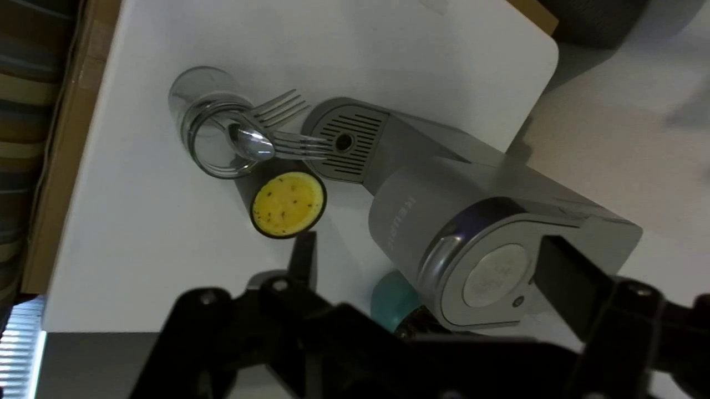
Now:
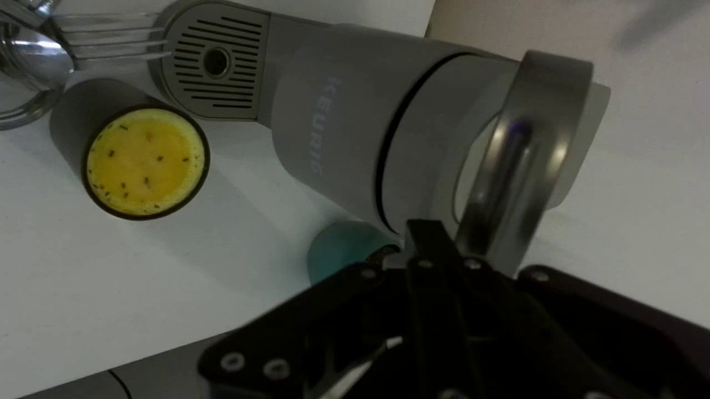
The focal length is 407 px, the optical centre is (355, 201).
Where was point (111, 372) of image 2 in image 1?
hidden
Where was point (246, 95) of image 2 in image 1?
[359, 166]
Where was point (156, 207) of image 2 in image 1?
[283, 232]
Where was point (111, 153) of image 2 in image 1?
[269, 194]
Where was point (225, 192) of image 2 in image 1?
[325, 227]
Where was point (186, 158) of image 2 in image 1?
[310, 204]
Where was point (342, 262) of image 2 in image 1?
[399, 305]
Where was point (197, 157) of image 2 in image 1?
[317, 205]
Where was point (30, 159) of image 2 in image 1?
[217, 182]
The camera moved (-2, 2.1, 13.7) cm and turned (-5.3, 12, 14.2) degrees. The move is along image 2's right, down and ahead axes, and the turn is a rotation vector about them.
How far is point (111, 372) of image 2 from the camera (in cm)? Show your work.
In image 1: hidden, so can't triangulate
Estimated depth: about 85.2 cm
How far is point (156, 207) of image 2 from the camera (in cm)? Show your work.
In image 1: (283, 232)
Lens distortion: small
Without the rotation = (283, 232) rotated by (5.3, -12, -14.2) degrees = (198, 224)
Parallax in x = 198 - 156 = 42 px
Pixels from centre = 198 - 355 = -157 px
Depth = (focal length * move right - pixels from centre * move ahead) / parallax = (407 * (-2) - (-157) * 13.7) / 42 = (-814 - (-2150.9)) / 42 = 1336.9 / 42 = 31.8 cm
